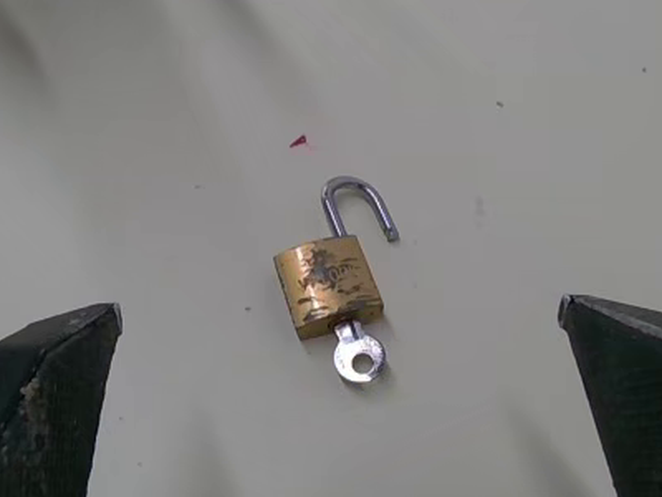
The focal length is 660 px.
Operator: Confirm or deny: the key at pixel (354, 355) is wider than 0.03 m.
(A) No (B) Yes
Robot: (A) No
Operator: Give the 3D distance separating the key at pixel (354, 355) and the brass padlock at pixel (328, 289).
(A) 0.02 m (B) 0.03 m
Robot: (A) 0.02 m
